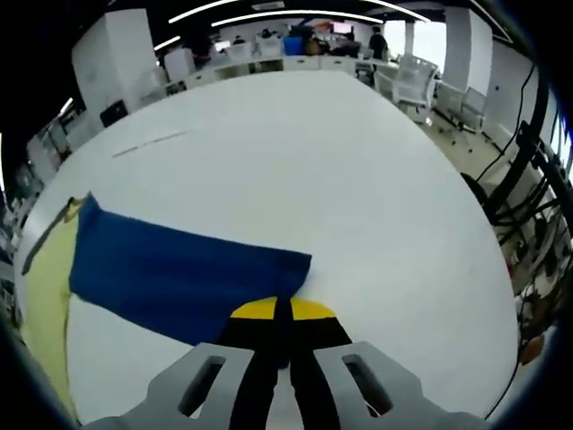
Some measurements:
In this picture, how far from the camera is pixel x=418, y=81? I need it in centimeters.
115.4 cm.

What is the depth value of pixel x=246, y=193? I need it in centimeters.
18.7 cm.

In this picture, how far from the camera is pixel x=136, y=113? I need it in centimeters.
68.6 cm.

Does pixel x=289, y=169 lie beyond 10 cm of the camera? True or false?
True.

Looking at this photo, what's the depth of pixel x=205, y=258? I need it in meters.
0.137 m.

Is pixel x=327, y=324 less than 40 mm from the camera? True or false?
False.

